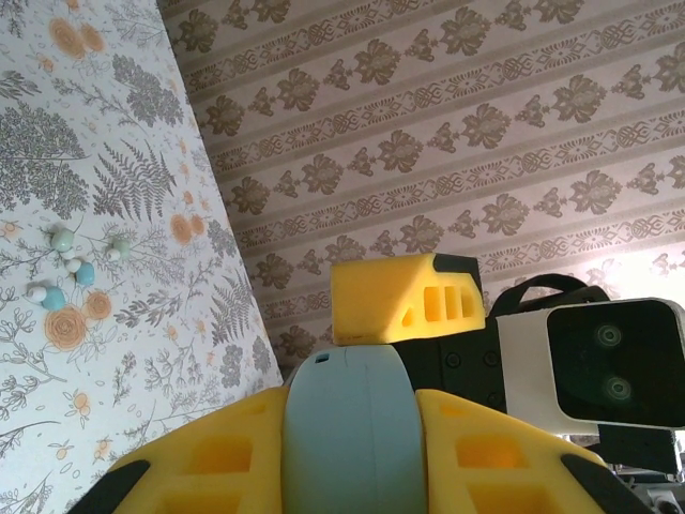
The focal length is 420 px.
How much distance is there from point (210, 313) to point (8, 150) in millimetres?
298

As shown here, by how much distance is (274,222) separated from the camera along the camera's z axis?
29.02 inches

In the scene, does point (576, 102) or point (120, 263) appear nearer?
point (120, 263)

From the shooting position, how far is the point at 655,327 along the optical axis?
136 millimetres

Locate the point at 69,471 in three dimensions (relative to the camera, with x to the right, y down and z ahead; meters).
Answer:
(-0.224, 0.173, 0.334)

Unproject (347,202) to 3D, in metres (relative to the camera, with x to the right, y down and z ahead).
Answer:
(0.002, -0.092, 0.706)

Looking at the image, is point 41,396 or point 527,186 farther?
point 527,186

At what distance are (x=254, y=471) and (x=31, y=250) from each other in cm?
38.3

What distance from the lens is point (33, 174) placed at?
364mm

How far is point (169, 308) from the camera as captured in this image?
1.627ft

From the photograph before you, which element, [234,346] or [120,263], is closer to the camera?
[120,263]

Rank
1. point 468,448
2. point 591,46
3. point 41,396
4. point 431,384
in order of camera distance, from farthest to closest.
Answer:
point 591,46 > point 41,396 > point 431,384 > point 468,448

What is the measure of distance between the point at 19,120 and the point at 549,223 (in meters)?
0.680

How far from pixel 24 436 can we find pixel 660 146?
81.9cm

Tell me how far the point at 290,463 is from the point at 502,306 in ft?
0.643

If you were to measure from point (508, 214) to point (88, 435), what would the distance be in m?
0.615

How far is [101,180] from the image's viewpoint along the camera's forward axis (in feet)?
1.439

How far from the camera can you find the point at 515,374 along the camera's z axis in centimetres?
16.8

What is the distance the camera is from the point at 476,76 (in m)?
0.627

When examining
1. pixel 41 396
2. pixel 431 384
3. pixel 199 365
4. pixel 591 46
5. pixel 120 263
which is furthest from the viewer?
pixel 591 46

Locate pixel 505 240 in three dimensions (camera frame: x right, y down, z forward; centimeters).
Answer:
(25.9, -2.8, 67.5)

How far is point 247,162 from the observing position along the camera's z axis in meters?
0.721

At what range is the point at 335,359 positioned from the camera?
0.084m
